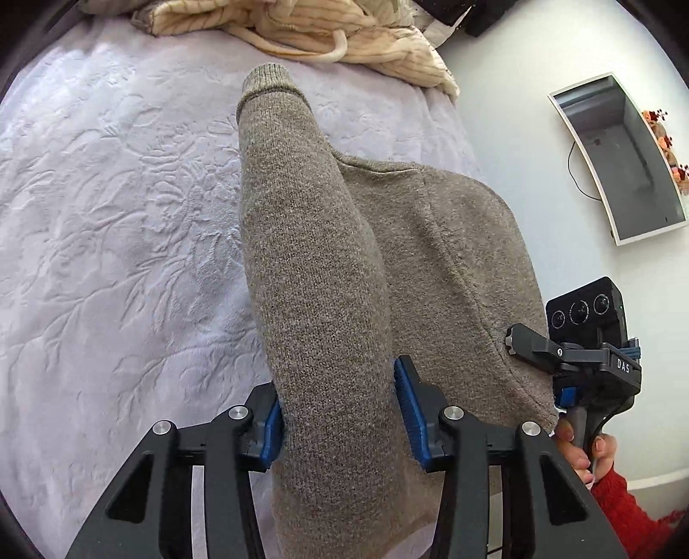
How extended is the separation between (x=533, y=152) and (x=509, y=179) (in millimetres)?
175

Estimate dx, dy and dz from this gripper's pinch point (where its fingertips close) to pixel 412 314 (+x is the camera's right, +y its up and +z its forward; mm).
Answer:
(43, 21, 35)

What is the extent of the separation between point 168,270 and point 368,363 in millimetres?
161

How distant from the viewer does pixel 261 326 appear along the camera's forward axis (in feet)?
0.313

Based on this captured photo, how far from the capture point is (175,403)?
0.158 metres

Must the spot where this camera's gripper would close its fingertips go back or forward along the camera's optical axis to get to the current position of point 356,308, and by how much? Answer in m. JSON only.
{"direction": "back", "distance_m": 0.032}

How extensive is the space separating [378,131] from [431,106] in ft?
0.830

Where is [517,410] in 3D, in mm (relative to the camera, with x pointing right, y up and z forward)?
(112, -77, 134)

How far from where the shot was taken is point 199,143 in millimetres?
191

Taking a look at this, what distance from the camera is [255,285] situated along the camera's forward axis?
0.099 metres

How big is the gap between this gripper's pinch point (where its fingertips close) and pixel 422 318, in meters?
0.062

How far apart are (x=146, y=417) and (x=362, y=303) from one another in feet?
0.600

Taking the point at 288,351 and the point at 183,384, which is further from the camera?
the point at 183,384

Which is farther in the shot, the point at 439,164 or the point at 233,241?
the point at 439,164

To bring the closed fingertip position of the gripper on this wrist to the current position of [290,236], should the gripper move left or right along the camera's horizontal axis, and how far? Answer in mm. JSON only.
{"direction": "left", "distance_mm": 20}

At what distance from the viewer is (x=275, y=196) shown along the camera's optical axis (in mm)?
101

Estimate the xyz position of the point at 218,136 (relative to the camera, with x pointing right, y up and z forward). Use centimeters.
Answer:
(-12.2, 15.0, 20.2)

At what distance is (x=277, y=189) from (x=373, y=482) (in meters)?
0.123

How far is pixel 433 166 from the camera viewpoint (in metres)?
0.400

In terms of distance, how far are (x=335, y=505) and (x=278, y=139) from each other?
158 millimetres

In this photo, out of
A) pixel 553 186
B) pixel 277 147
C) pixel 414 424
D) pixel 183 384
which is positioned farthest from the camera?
pixel 553 186

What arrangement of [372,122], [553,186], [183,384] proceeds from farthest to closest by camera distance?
[553,186], [372,122], [183,384]

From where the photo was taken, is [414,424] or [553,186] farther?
[553,186]

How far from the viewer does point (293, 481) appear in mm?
79

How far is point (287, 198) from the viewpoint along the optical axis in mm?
101

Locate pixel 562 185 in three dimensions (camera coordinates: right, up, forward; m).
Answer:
(0.792, 0.387, 0.672)

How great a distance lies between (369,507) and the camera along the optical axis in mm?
78
